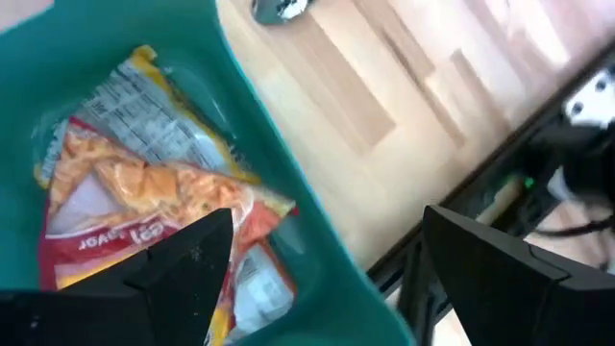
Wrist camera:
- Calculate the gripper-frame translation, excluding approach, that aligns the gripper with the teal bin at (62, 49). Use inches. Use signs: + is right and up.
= -5.9, 2.4
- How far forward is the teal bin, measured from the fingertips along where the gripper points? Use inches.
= 3.7
